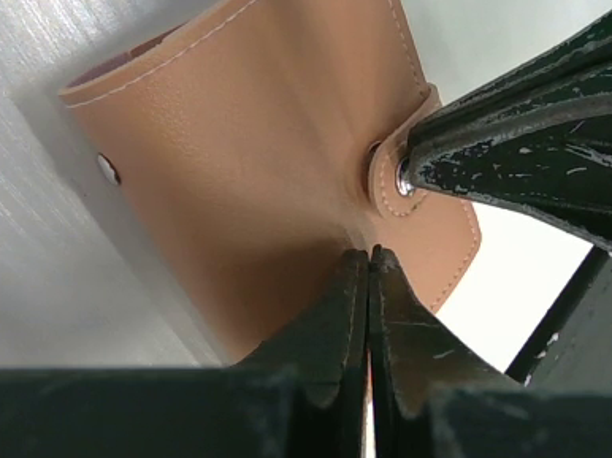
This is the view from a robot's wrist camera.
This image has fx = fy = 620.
How far from the camera would you say the spot at pixel column 382, row 197 is (metres)? Answer in a sentence.

The depth of the spot at pixel column 382, row 197 is 0.149 m.

How far is the spot at pixel column 126, row 300 from where the picture was taken (metres)? Answer in a sentence.

The distance between the lens and the spot at pixel column 126, row 300 is 0.136 m.

The spot at pixel column 195, row 195 and the spot at pixel column 454, row 86: which is further from the camera? Answer in a sentence.

When the spot at pixel column 195, row 195 and the spot at pixel column 454, row 86 are compared by camera distance, the farther is the spot at pixel column 454, row 86.

What is the depth value of the spot at pixel column 589, row 362 (metres)? Answer in a sentence.

The distance between the lens and the spot at pixel column 589, row 362 is 0.273 m.

Depth of the spot at pixel column 213, row 48 from the viewer (metres)? Answer in a sentence.

In camera coordinates, the spot at pixel column 213, row 48 has a depth of 0.114 m.

Depth estimate for the spot at pixel column 419, row 133, please. [metres] Answer in a sentence.

From where the picture was taken, the spot at pixel column 419, row 133 is about 0.141 m away.

